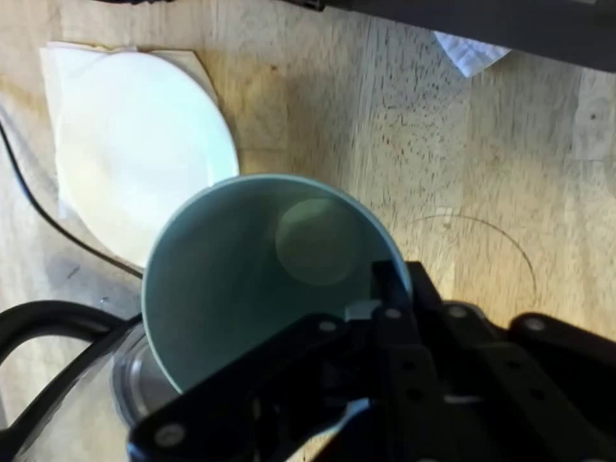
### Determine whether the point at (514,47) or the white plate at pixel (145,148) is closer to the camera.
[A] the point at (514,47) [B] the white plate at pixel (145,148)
[A] the point at (514,47)

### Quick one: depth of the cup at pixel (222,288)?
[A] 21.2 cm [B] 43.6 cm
[A] 21.2 cm

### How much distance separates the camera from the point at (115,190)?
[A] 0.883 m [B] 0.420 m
[B] 0.420 m

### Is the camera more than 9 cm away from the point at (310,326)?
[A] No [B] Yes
[B] Yes

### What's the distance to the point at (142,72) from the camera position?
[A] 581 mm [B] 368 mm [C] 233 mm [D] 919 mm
[B] 368 mm

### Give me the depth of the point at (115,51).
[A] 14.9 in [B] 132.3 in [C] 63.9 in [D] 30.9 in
[A] 14.9 in

